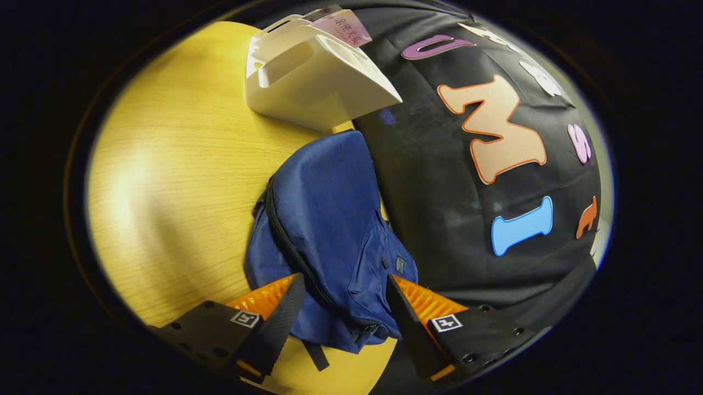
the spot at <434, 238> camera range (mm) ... 518
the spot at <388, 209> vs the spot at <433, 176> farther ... spot at <388, 209>
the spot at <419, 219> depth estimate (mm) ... 534
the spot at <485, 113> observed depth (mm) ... 351
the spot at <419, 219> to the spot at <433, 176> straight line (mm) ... 158
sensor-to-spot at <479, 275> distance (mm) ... 448
